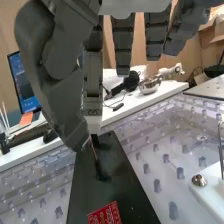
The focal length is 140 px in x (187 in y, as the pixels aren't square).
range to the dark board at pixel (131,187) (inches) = 4.9
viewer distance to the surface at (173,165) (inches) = 5.6
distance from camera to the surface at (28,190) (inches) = 7.7
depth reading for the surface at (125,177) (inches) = 5.5
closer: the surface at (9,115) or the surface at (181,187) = surface at (181,187)
